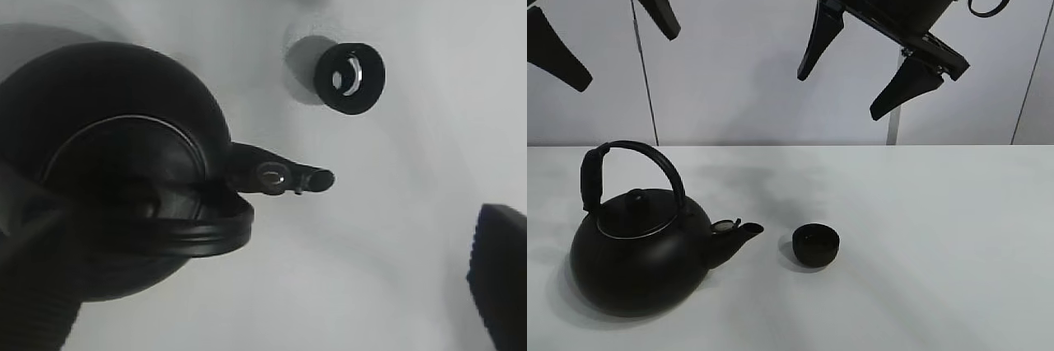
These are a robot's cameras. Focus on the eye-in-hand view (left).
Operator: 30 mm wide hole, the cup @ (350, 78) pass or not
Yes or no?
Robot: No
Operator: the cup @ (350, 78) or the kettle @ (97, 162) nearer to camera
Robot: The kettle sits closer.
